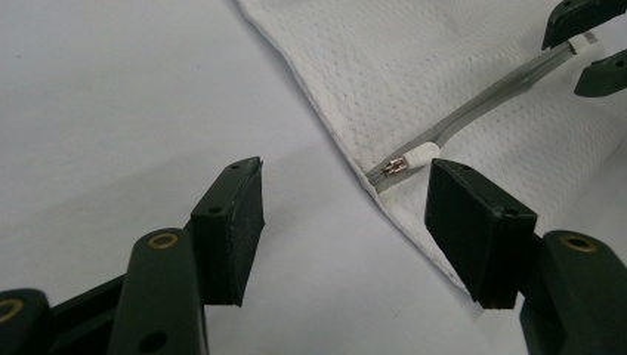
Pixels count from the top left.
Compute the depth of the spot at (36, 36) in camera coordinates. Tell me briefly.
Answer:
Approximately 138 millimetres.
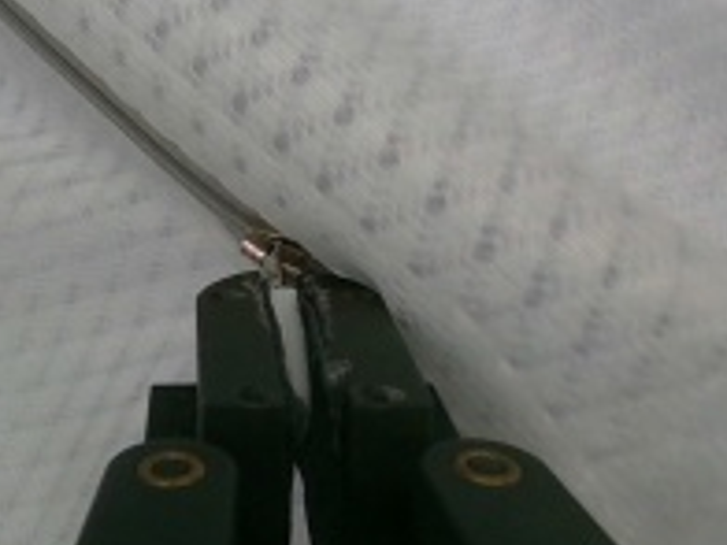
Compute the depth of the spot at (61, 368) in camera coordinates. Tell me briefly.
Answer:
Approximately 115 millimetres.
